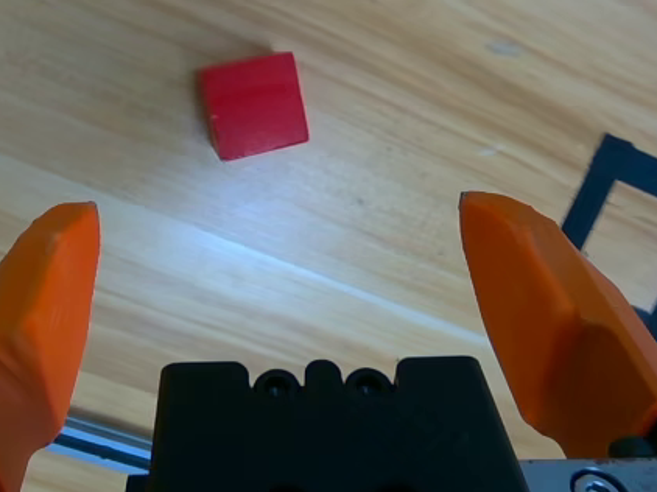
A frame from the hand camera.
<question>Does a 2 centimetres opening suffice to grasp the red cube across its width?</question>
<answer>No.</answer>
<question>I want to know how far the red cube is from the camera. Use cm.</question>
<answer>26.2 centimetres.</answer>
